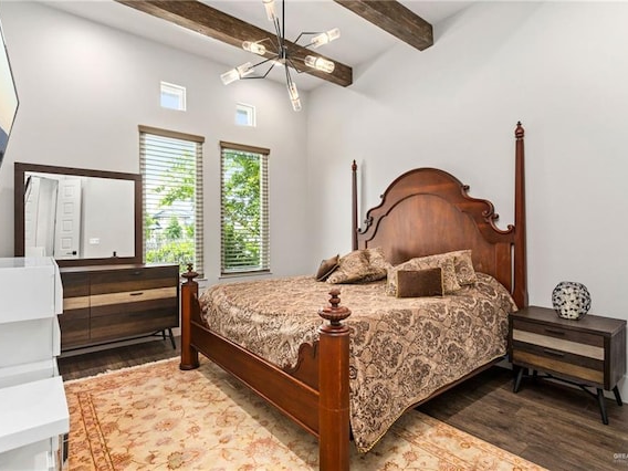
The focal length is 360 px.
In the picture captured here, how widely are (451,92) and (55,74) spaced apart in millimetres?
4006

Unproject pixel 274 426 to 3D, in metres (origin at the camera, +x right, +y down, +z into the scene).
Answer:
(-0.24, 1.20, 2.25)

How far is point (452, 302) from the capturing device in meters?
2.56

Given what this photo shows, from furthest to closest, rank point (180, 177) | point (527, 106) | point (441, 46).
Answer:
1. point (180, 177)
2. point (441, 46)
3. point (527, 106)

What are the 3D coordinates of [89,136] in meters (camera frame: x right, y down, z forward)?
(-2.36, -1.04, 3.83)

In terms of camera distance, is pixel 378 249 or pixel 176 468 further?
pixel 378 249

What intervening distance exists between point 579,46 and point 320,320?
2943mm

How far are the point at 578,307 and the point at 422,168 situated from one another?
195cm

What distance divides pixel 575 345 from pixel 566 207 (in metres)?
1.12

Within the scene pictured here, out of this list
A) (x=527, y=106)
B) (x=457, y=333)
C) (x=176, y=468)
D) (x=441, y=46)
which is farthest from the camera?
(x=441, y=46)

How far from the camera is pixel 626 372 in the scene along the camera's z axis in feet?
8.33

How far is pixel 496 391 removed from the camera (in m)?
2.71

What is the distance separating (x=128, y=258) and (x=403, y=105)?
3.58m

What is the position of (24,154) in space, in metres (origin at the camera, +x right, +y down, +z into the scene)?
(-2.76, -0.78, 3.49)

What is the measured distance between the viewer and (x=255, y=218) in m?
5.10

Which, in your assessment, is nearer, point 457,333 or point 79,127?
point 457,333

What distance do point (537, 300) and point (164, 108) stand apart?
441 centimetres

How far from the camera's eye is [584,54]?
2.75 metres

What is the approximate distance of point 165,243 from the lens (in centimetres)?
432

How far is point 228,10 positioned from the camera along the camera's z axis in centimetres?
357

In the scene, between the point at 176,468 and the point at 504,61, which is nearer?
the point at 176,468

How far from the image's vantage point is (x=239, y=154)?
195 inches

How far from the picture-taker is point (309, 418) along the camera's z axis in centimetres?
187
